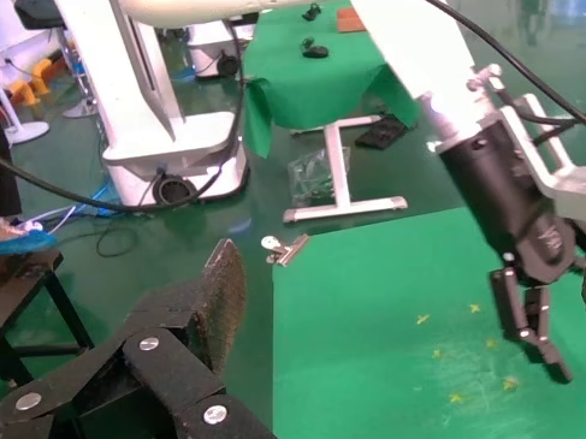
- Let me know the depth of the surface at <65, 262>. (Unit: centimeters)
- 208.9 centimeters
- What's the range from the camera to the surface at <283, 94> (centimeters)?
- 168.0 centimeters
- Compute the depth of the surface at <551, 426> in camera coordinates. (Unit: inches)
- 18.3 inches
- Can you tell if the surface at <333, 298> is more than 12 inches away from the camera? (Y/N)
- Y
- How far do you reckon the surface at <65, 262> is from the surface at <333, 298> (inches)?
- 65.6 inches
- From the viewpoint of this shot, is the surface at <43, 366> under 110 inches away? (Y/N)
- Y
